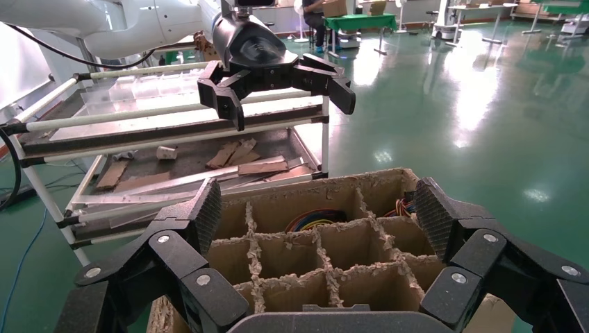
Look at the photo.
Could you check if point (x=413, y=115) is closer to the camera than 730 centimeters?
yes
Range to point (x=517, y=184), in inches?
82.4 inches
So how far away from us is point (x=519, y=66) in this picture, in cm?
450.2 centimeters
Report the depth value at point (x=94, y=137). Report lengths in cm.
101.8 centimeters
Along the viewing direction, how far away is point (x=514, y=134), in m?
2.713 meters
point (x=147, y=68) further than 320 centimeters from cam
no
